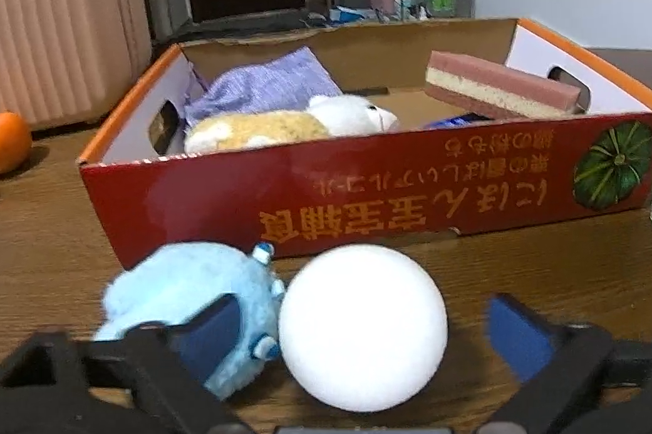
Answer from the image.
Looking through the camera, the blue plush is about 18.2 centimetres away.
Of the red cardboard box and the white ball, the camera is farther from the red cardboard box.
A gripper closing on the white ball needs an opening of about 5.7 centimetres.
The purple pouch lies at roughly 36.2 centimetres from the camera.
